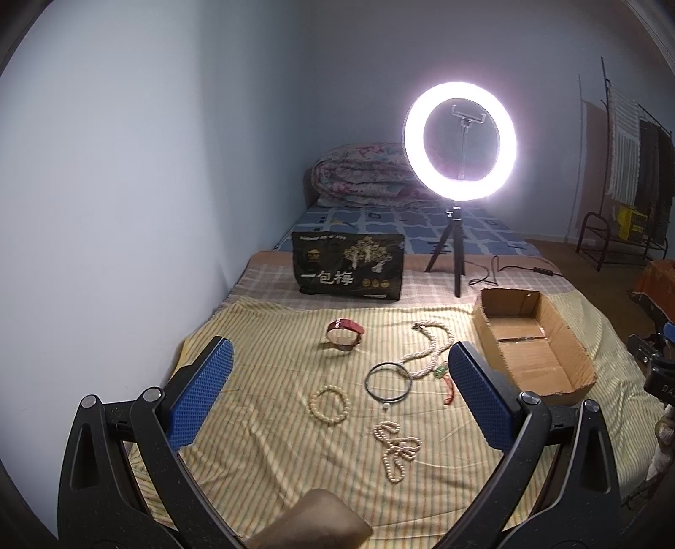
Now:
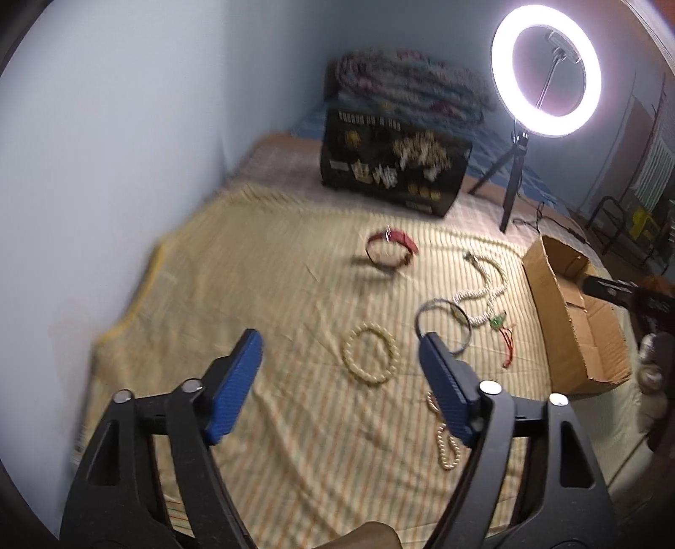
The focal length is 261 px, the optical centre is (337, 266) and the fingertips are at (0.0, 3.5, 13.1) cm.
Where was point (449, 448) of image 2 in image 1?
[395, 466]
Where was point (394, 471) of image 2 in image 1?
[348, 482]
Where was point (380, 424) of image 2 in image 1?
[336, 450]
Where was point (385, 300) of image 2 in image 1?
[342, 369]
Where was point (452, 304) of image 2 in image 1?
[397, 365]
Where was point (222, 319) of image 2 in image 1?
[228, 389]
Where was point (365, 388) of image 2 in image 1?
[326, 427]
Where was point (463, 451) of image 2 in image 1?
[408, 468]
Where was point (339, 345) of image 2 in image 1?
[307, 401]
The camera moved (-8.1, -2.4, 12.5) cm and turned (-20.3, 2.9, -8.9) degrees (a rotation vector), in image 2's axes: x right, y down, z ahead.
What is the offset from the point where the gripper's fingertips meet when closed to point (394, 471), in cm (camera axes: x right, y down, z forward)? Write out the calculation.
Same point in image 1: (348, 482)
Lens distortion: too large to triangulate
Depth by eye ≈ 17.0 cm
Right of the camera ≈ 4.9 cm
Down from the camera ≈ 17.7 cm
Offset = (right, down, depth) - fingertips = (4.9, 17.7, 17.0) - (0.0, 3.5, 13.1) = (4.9, 14.2, 3.9) cm
Would closing now pinch that exact spot? no
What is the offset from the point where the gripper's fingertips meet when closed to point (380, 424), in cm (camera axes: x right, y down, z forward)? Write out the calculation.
Same point in image 1: (336, 450)
Lens distortion: too large to triangulate
Depth by eye ≈ 20.0 cm
Right of the camera ≈ 3.8 cm
Down from the camera ≈ 14.1 cm
Offset = (right, down, depth) - fingertips = (3.8, 14.1, 20.0) - (0.0, 3.5, 13.1) = (3.8, 10.6, 6.9) cm
Would closing now pinch that exact spot? no
